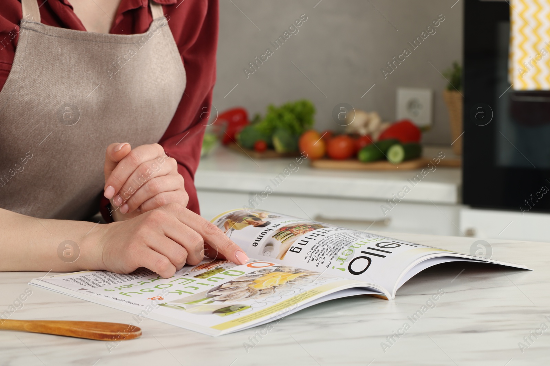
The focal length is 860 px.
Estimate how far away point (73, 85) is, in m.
0.76
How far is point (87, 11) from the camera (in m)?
0.80
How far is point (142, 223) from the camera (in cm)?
69.0
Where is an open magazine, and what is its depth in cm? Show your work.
Position in the image: (264, 278)
Opposite edges: (33, 282), (522, 267)
Span in the image = √((522 − 33)² + (282 − 267)²) = 489 px
Actual span ≈ 38.0 cm
Distance = focal length × actual span / span in the image = 860 × 38.0 / 489 = 66.8 cm
